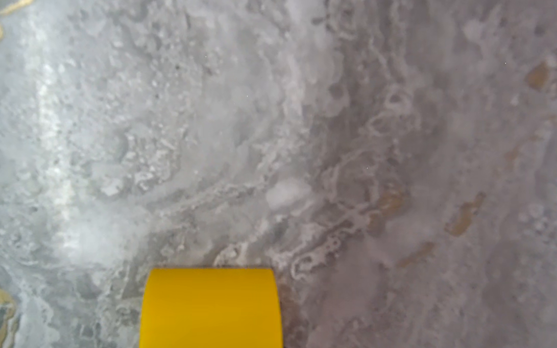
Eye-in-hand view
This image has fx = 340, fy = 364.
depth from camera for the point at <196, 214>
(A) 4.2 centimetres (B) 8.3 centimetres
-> B
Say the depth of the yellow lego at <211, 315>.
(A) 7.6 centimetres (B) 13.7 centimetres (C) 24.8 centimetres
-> A
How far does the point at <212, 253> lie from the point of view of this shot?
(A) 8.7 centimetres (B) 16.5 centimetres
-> A
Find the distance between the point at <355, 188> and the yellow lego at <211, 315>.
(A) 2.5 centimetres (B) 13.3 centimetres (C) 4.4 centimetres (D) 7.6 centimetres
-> C
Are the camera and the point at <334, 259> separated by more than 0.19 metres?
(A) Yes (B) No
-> B
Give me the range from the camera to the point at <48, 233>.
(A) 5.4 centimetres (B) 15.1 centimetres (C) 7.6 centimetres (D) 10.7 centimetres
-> C
